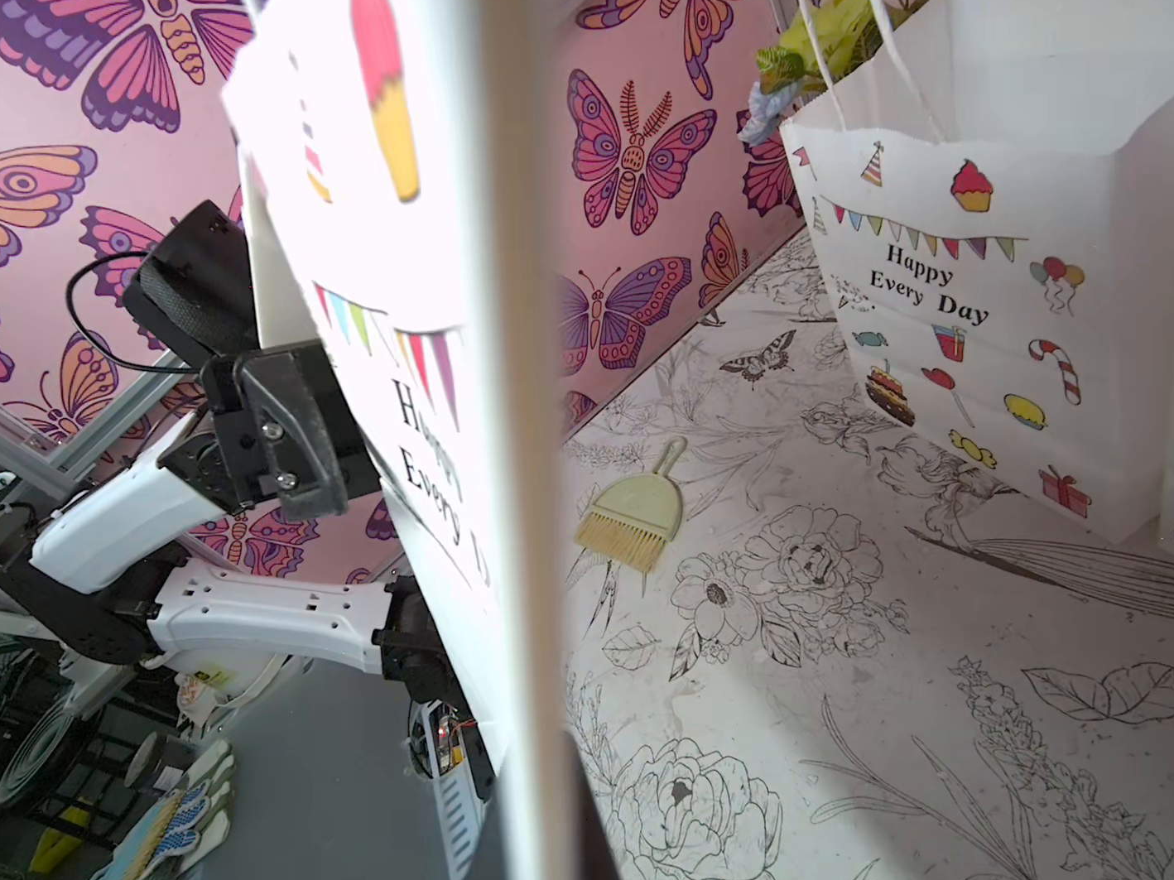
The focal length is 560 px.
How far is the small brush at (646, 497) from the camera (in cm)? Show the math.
Physical span ≈ 15.7 cm
Edge pixels: (609, 559), (682, 440)
Span in pixels = √((682 - 609)² + (559 - 440)²) = 140 px
Distance from the camera = focal length · physical span / span in pixels = 560 · 15.7 / 140 = 62.8 cm
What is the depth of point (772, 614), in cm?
46.2
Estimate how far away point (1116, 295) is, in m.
0.250
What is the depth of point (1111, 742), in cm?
30.9
